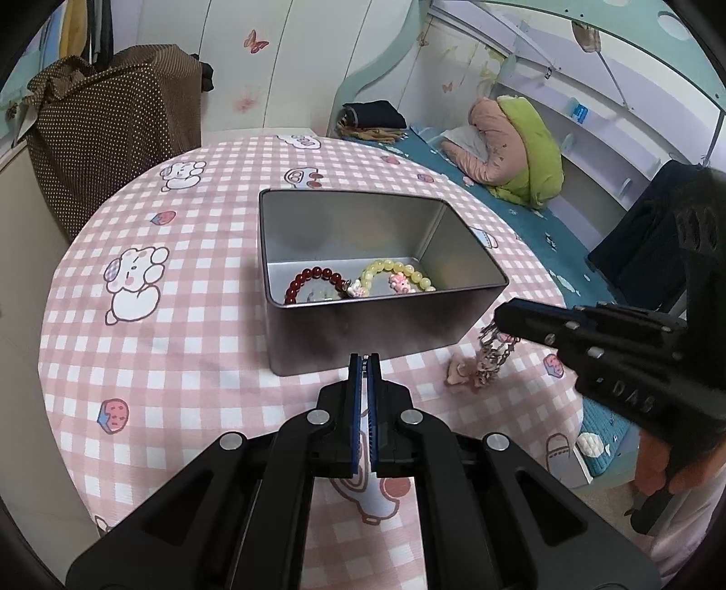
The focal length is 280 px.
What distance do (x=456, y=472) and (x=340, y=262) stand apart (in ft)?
0.626

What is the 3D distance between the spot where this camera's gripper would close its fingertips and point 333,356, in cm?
2.8

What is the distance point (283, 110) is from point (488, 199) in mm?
1154

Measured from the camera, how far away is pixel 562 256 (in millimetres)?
1067

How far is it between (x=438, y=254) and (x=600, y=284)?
137.5 cm

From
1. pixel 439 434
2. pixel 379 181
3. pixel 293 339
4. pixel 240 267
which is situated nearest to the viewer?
pixel 439 434

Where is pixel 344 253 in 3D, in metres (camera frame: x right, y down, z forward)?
(-0.016, -0.031, 0.226)

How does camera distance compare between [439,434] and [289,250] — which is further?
[289,250]

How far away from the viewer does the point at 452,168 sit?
132.5 cm

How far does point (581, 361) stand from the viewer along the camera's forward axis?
8.4 cm

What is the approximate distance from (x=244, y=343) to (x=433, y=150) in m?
1.630

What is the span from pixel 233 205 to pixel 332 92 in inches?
55.45

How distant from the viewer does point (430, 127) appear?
1.580m

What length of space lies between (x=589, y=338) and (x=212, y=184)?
1.146 ft

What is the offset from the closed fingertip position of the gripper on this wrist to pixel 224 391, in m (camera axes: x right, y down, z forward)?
(-0.079, 0.022, 0.007)

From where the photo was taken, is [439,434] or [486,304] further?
[486,304]

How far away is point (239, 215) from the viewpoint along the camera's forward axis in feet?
0.784

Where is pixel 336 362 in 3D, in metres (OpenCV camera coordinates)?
(-0.016, 0.042, 0.161)

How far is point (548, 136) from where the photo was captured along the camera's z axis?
1109 millimetres

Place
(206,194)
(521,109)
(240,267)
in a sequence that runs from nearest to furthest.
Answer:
(240,267), (206,194), (521,109)

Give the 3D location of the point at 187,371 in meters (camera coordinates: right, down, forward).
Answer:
(-0.105, 0.047, 0.138)

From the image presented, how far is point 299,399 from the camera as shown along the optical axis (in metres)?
0.148

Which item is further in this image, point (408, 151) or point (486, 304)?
point (408, 151)

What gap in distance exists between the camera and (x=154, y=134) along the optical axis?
464 millimetres

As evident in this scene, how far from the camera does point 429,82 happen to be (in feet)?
4.434

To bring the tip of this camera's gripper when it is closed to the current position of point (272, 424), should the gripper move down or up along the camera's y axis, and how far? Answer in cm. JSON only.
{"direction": "down", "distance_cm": 3.7}

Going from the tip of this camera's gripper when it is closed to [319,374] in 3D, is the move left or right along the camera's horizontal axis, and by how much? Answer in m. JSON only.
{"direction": "left", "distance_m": 0.026}
